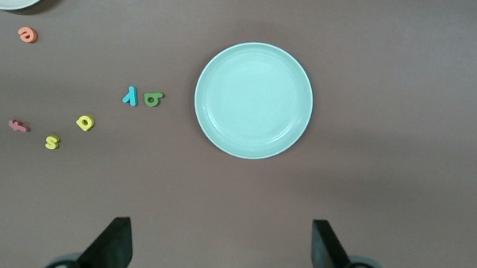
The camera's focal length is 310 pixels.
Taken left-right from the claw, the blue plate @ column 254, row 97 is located 0.031 metres right.
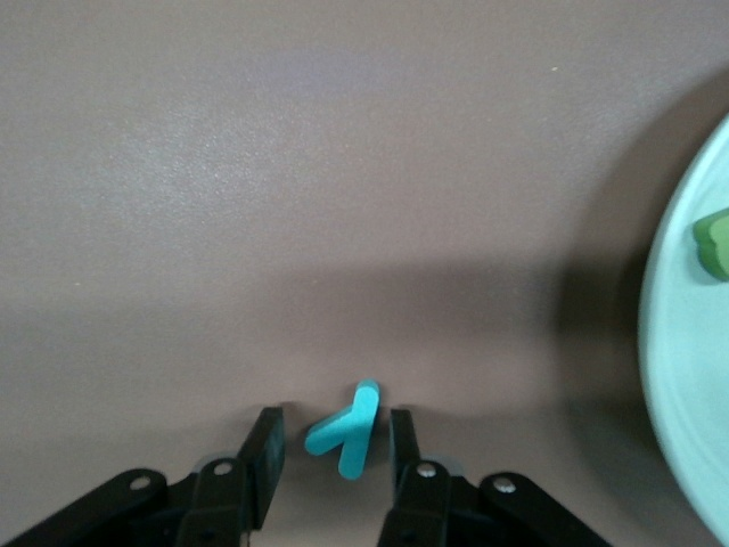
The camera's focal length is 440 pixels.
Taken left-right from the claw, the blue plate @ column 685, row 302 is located 0.117 metres right.
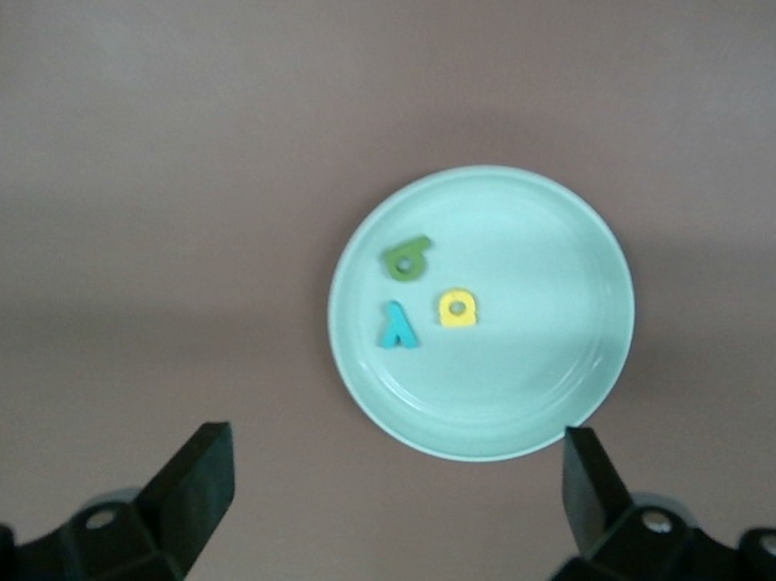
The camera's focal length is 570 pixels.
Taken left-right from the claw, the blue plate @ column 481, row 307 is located 0.041 metres right.
